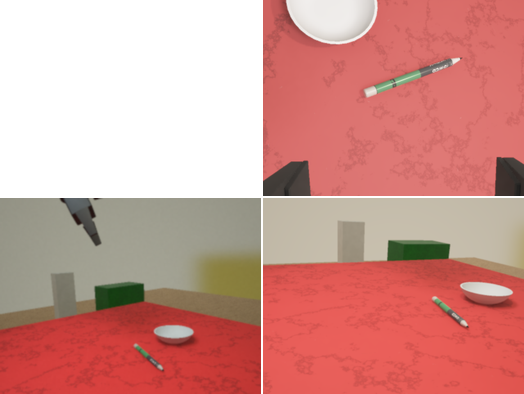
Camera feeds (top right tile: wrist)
Q1. Distance of the bowl at (x=331, y=2) from the lens? (in cm) Answer in a sentence.
A1. The bowl at (x=331, y=2) is at a depth of 40.3 cm.

Q2. What's the as-the-crow-flies distance from the bowl at (x=331, y=2) to the pen at (x=409, y=77)? (in cm) Answer in a sentence.
A2. In the real scene, the bowl at (x=331, y=2) and the pen at (x=409, y=77) are separated by 13.2 cm, point to point.

Q3. What's the depth of the pen at (x=409, y=77) in this frame? (in cm) Answer in a sentence.
A3. From the viewpoint of this photo, the pen at (x=409, y=77) is 40.3 cm away.

